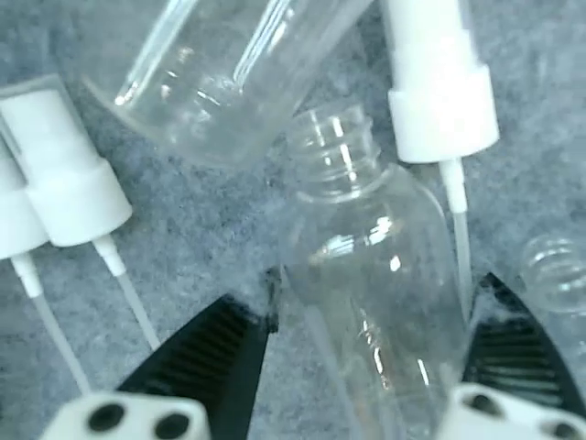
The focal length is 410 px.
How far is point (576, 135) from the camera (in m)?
0.108
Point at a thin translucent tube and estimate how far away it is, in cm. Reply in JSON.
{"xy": [48, 318], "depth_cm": 15.0}
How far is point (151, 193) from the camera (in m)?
0.124
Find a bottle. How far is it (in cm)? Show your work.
Pixel: (369, 258)
Opposite edges: (293, 290), (451, 255)
Span in the image = sqrt((451 - 293)^2 + (290 - 255)^2) = 162 px
Real span: about 4.8 cm
Distance from the camera = focal length * real span / span in the image = 410 * 4.8 / 162 = 12.1 cm
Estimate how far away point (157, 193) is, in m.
0.124
